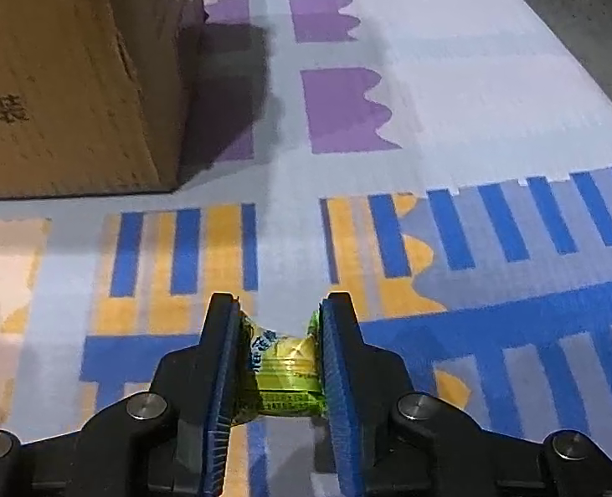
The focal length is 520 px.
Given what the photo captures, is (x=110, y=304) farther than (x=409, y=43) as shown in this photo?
No

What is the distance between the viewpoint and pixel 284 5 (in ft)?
0.978

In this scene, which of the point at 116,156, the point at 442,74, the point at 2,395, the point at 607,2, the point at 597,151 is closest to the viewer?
the point at 2,395

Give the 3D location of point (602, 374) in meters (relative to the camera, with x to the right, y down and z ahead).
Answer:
(0.101, 0.047, 0.153)

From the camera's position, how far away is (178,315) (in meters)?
0.174

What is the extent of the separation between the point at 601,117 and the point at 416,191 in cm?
11.7

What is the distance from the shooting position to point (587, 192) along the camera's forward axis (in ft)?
0.657

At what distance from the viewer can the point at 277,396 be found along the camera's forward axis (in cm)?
10.7

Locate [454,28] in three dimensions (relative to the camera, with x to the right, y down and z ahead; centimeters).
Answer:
(9.0, -12.7, 27.7)

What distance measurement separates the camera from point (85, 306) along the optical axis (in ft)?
0.576

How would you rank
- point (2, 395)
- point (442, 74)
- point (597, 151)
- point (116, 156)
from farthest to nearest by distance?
point (442, 74) → point (597, 151) → point (116, 156) → point (2, 395)

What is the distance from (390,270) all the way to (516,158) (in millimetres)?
84

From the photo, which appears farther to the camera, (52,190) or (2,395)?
(52,190)

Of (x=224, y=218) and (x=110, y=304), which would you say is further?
(x=224, y=218)

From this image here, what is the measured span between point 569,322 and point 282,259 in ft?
0.350

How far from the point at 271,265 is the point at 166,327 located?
44 millimetres

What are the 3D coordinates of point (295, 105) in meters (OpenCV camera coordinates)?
(-0.005, -0.068, 0.238)

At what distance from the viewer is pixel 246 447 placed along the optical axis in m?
0.147

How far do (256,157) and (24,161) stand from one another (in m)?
0.098

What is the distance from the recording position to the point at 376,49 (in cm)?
26.3

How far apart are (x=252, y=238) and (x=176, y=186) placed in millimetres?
43

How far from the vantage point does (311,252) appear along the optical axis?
189mm

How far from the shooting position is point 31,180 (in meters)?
0.192
